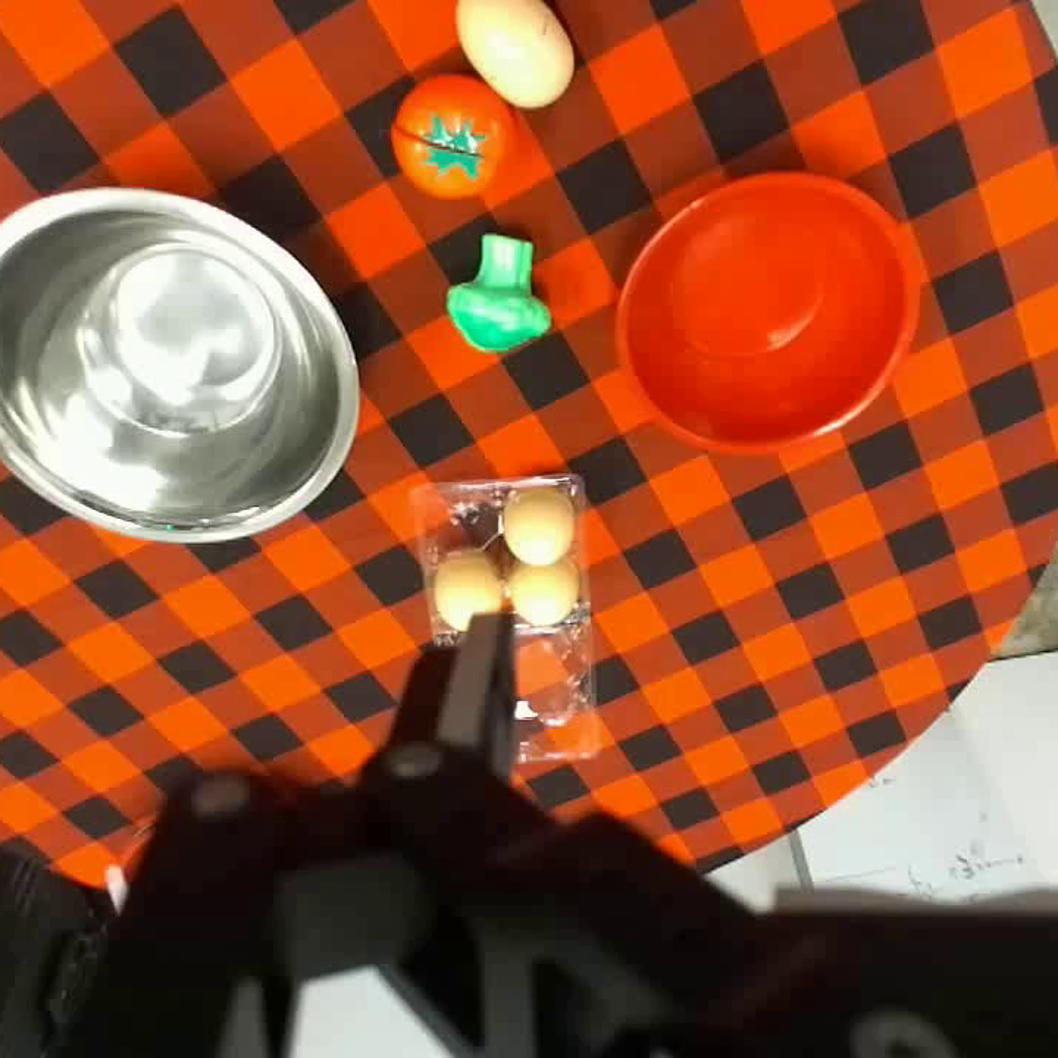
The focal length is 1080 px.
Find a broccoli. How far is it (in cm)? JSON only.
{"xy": [500, 293], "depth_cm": 56.4}
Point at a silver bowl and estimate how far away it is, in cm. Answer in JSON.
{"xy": [155, 368], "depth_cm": 59.6}
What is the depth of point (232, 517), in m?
0.594
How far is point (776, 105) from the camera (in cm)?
56.0
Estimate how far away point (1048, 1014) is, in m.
0.086
